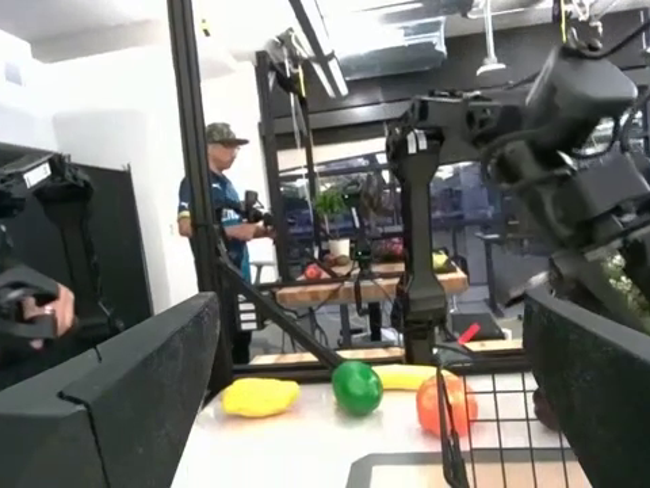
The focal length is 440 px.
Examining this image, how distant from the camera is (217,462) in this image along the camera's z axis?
1.793 ft

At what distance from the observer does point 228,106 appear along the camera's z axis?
13.074ft

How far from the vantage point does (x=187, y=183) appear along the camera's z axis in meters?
0.794

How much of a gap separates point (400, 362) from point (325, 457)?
31.0 cm

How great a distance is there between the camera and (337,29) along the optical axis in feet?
12.456

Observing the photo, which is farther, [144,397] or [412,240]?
[412,240]

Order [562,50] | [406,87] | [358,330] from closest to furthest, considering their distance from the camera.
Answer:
[562,50]
[358,330]
[406,87]

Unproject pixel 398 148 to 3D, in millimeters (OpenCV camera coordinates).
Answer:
(115, -147, 677)

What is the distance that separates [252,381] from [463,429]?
314mm

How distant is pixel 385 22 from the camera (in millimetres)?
3774

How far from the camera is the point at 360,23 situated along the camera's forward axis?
3759mm

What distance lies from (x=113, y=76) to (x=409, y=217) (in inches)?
165.43

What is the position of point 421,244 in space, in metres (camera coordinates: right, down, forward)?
(0.158, 0.001, 0.714)

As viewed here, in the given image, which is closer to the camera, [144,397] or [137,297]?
[144,397]

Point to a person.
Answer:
(232, 194)

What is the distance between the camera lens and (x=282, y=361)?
0.877 meters

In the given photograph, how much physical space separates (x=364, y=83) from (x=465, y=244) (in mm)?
1972

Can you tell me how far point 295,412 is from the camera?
662 millimetres
